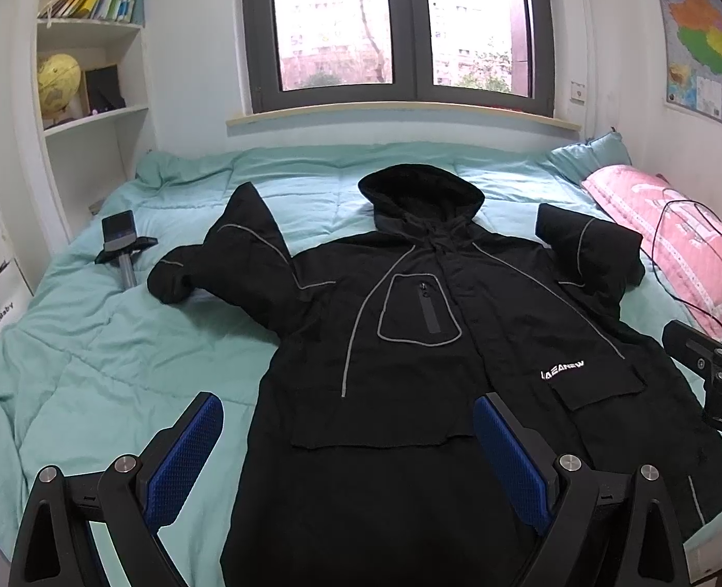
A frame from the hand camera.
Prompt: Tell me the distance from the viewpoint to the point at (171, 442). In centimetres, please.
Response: 7.2 centimetres

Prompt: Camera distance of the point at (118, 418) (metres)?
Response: 0.268 metres

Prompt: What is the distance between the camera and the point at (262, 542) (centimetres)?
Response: 16.7 centimetres

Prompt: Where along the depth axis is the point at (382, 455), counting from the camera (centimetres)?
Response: 23.7 centimetres

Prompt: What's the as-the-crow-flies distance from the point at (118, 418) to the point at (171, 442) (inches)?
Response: 12.3 inches

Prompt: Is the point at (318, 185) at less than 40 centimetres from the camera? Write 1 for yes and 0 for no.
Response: 0

